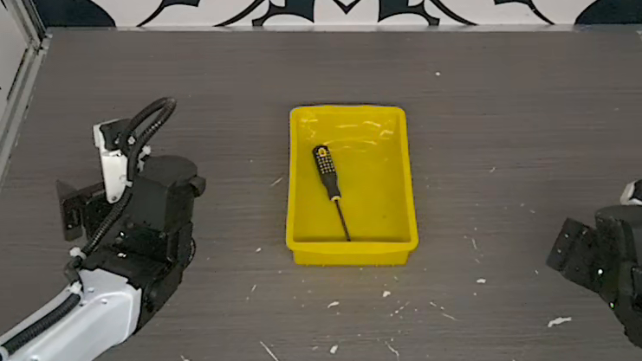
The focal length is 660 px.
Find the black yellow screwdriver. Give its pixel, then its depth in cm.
(324, 158), 101.8 cm
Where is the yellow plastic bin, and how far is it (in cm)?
(369, 146), 107.0 cm
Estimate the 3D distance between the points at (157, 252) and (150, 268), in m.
0.04
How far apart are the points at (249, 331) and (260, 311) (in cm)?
3.0
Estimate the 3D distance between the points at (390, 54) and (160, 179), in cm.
68.0
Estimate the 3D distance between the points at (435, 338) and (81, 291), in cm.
49.6
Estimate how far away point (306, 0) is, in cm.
122.9
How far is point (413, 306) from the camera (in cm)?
89.9
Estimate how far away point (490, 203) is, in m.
1.00
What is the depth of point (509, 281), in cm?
92.5
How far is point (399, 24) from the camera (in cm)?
127.3
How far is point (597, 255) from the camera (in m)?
0.76
